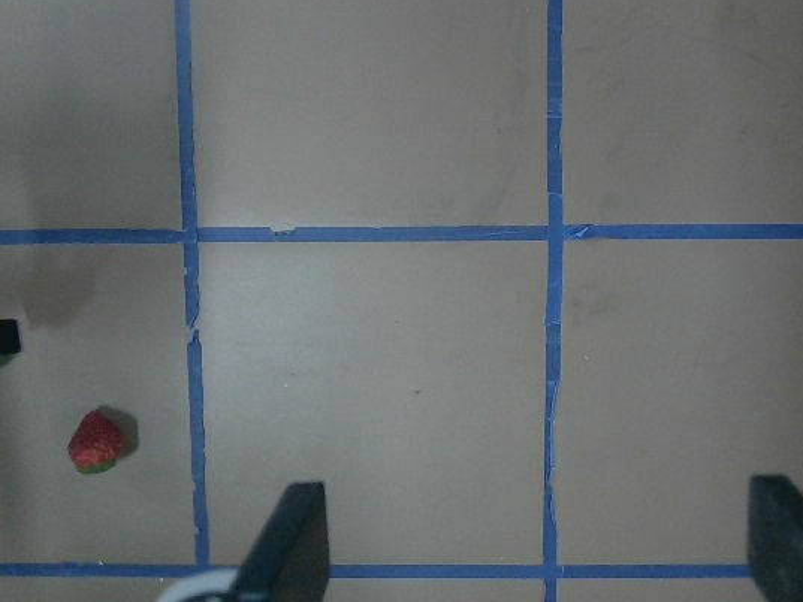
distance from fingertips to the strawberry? approx 0.398 m
